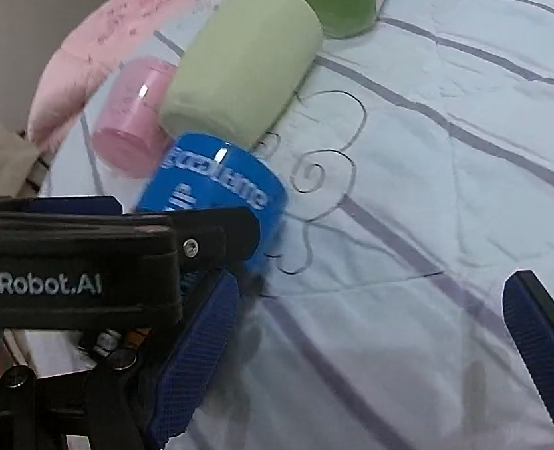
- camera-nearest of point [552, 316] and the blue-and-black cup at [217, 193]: point [552, 316]
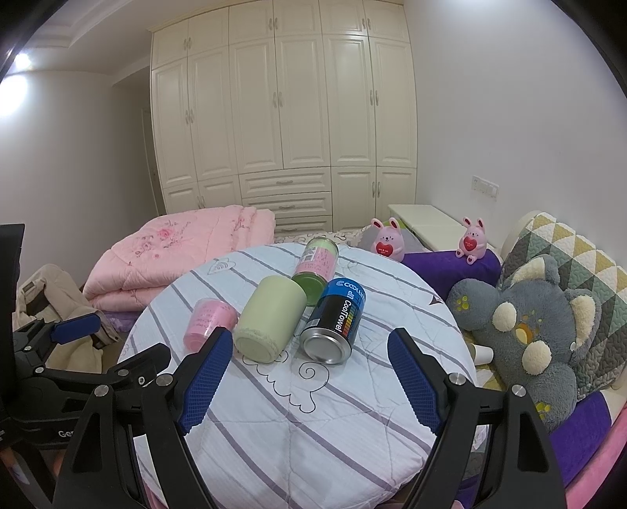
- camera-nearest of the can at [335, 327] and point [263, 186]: can at [335, 327]
